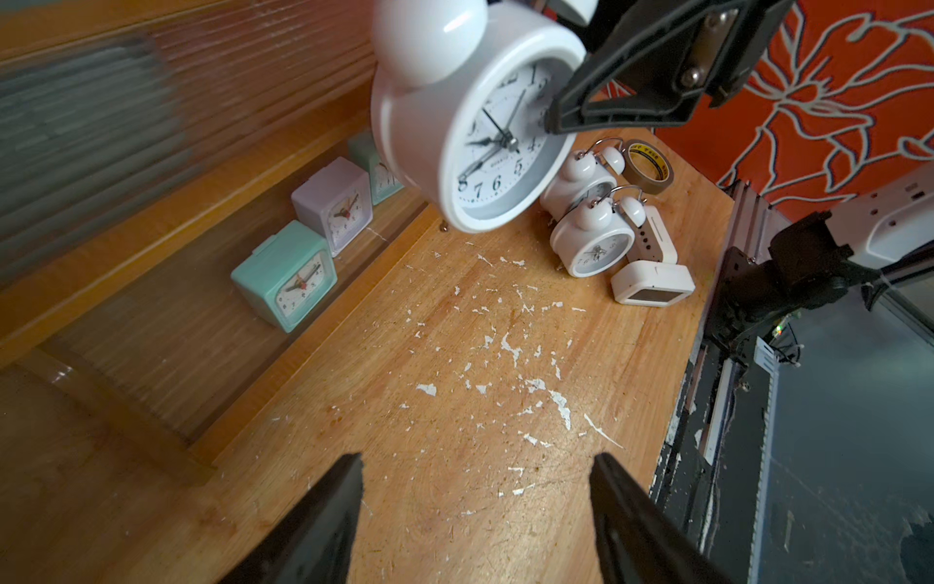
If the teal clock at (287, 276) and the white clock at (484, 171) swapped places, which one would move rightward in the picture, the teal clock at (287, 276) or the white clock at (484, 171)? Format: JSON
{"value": "the teal clock"}
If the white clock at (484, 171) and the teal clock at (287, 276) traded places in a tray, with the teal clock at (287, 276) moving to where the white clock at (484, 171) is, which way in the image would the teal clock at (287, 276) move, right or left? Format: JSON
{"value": "right"}
